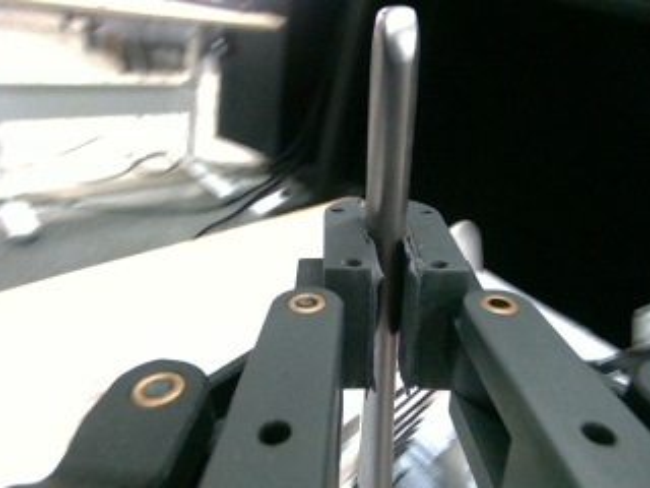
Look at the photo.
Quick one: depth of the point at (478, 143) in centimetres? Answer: Approx. 115.8 cm.
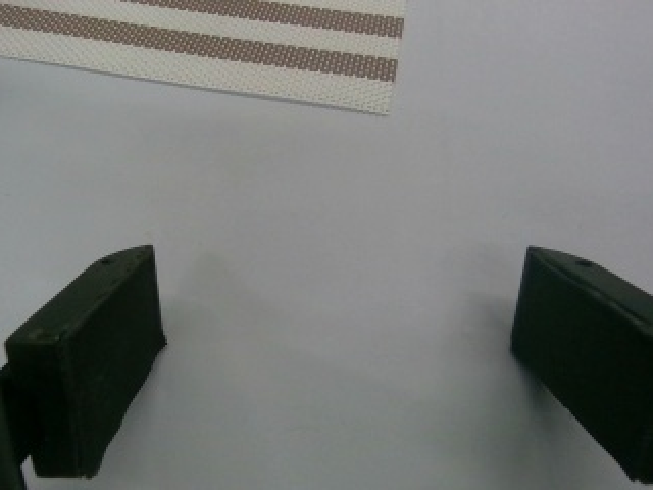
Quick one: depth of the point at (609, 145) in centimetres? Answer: Approx. 17.3 cm.
